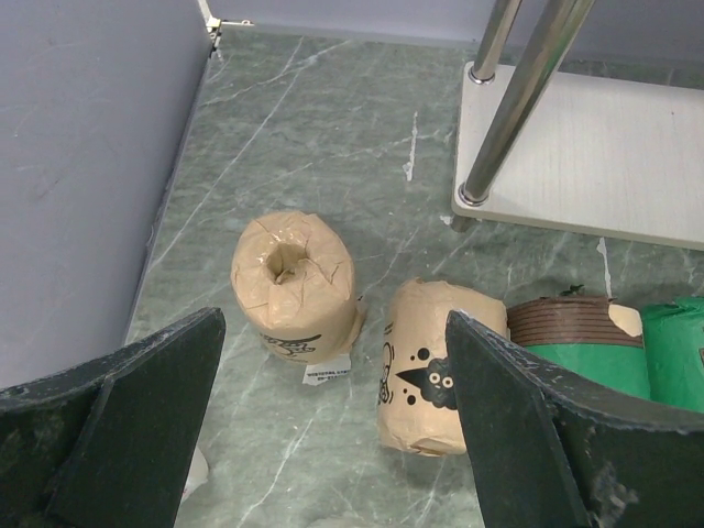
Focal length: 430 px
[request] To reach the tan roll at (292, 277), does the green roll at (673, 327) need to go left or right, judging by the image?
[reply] Left
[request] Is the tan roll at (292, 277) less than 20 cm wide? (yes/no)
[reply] Yes
